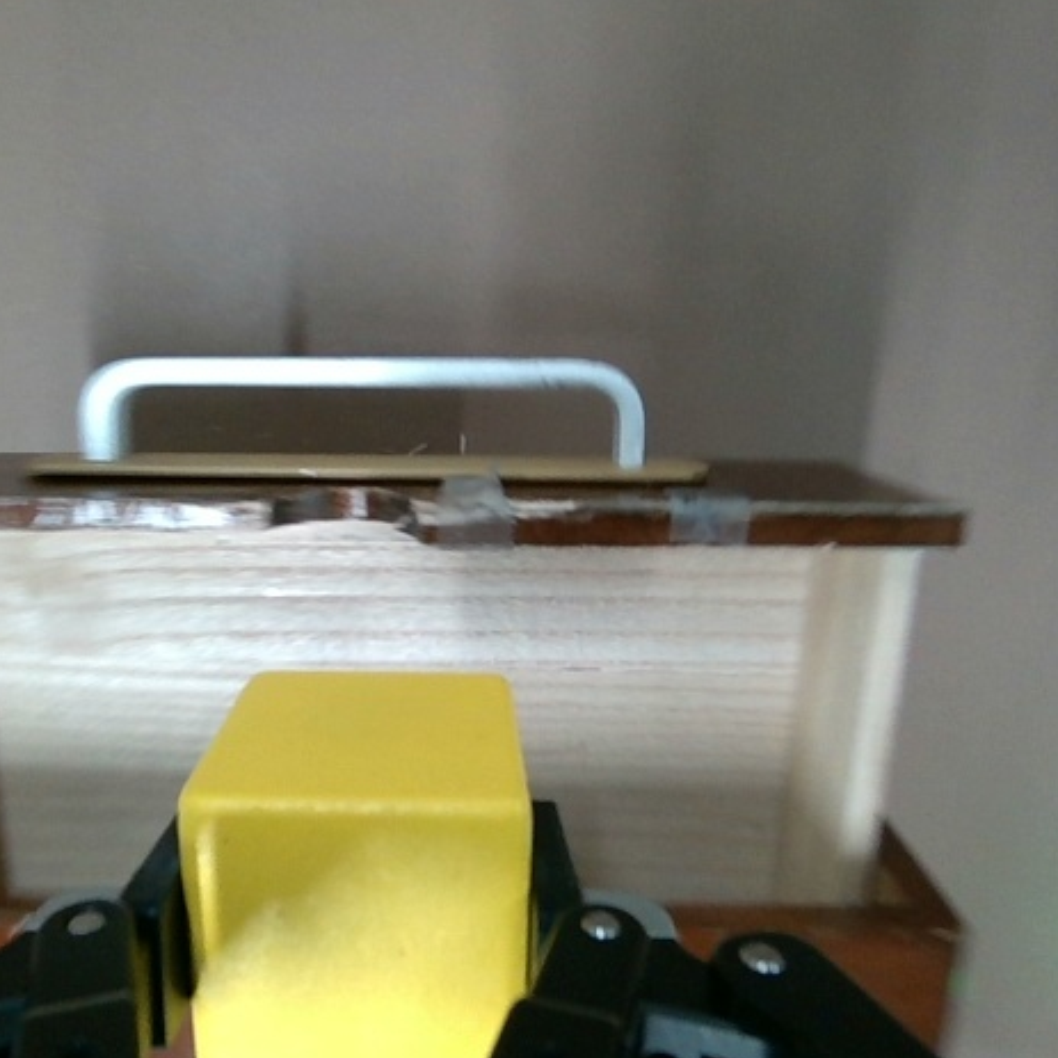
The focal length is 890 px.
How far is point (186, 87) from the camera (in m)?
0.375
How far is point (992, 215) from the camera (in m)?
0.376
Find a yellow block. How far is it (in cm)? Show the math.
Pixel: (353, 810)
Edges: (186, 871), (529, 871)
Size in the image = 529 - 186 = 343 px
Physical size ~ 4.8 cm
Depth = focal length * physical size / size in the image = 890 * 4.8 / 343 = 12.5 cm
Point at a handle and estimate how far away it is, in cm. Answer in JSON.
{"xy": [110, 391], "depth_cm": 26.2}
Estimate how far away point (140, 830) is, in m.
0.341
